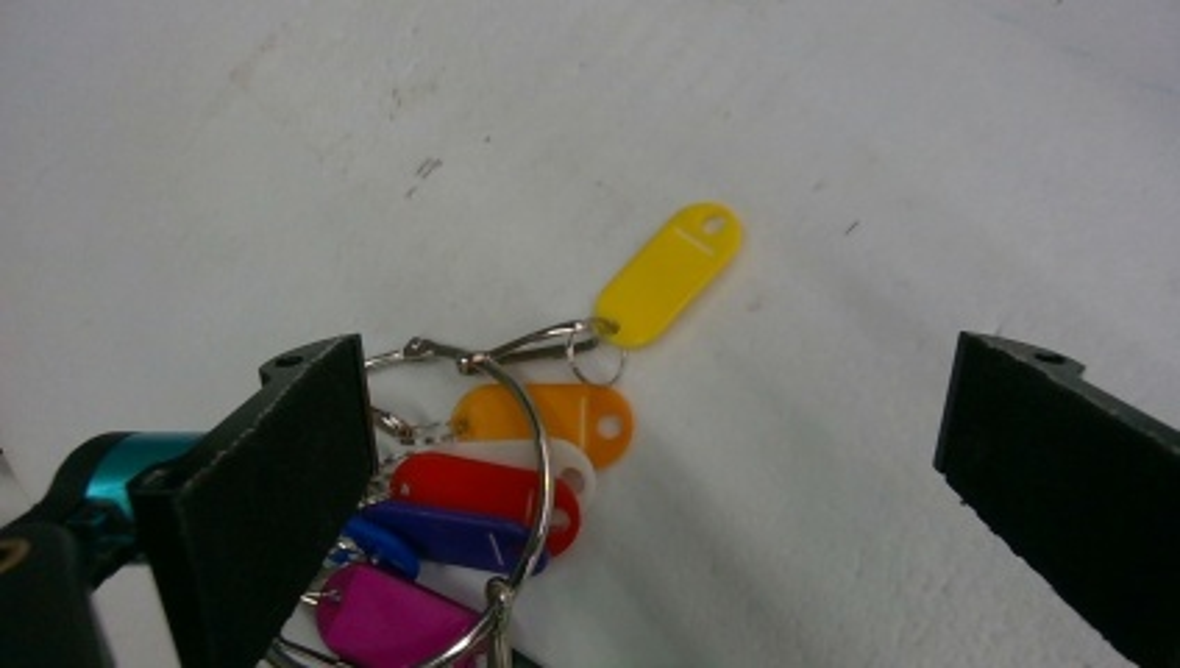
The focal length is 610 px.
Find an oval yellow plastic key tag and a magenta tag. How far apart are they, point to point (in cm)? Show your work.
Oval yellow plastic key tag: pixel (674, 268), depth ≈ 16.4 cm
Magenta tag: pixel (391, 624), depth ≈ 14.4 cm
Offset in the image plane ≈ 11.2 cm
Depth offset = 16.4 - 14.4 = 2.0 cm
Total distance = sqrt(offset in the image plane^2 + depth offset^2) = sqrt(11.2^2 + 2.0^2) = 11.4 cm
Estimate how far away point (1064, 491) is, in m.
0.07
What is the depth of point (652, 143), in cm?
17.8
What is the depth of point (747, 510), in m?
0.14
